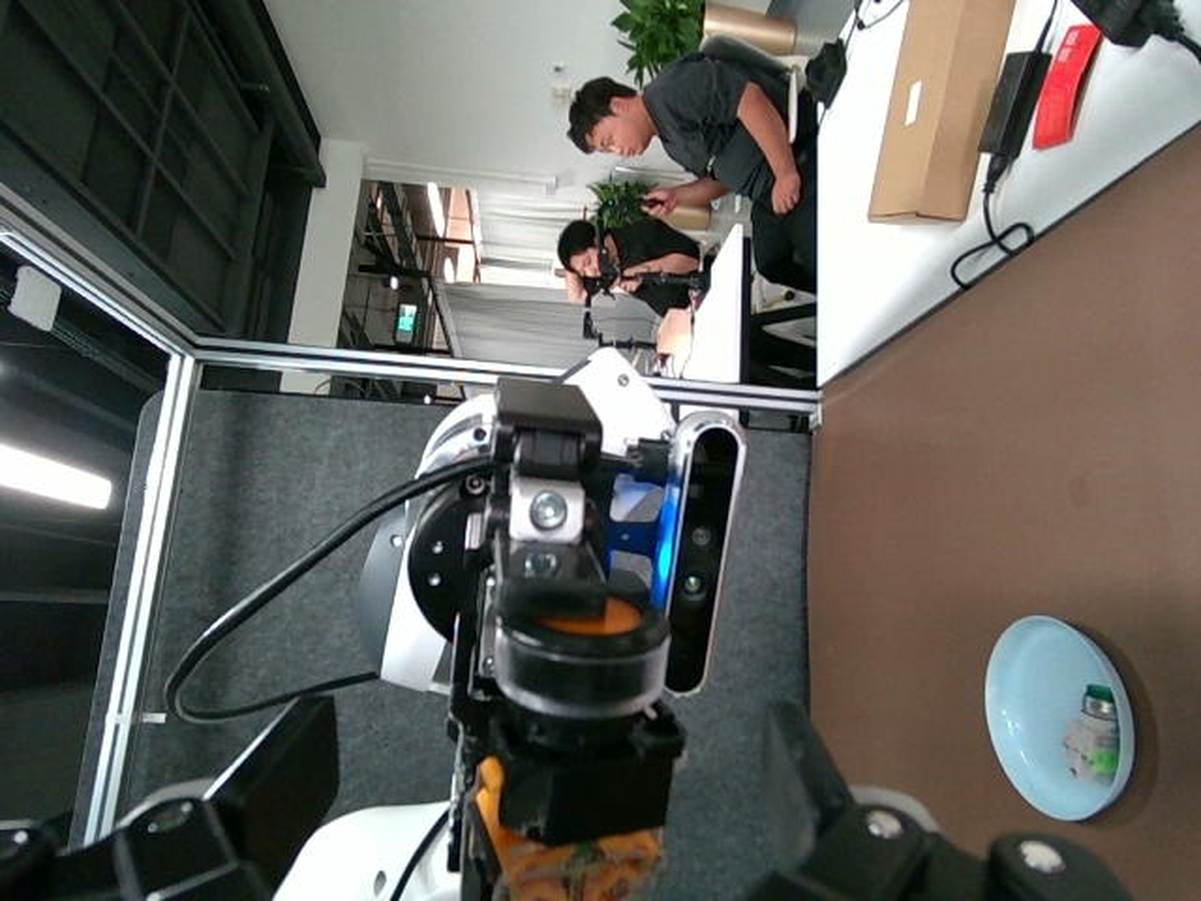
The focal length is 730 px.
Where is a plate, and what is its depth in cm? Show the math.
Location: (1044, 665)
Edges: (1026, 618), (1091, 815)
Apparent size = √((1091 − 1026)² + (815 − 618)²) = 207 px
True size ≈ 18.3 cm
Distance = focal length × true size / apparent size = 730 × 18.3 / 207 = 64.5 cm
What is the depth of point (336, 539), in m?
0.229
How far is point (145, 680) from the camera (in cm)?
121.1
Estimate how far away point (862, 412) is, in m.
1.197
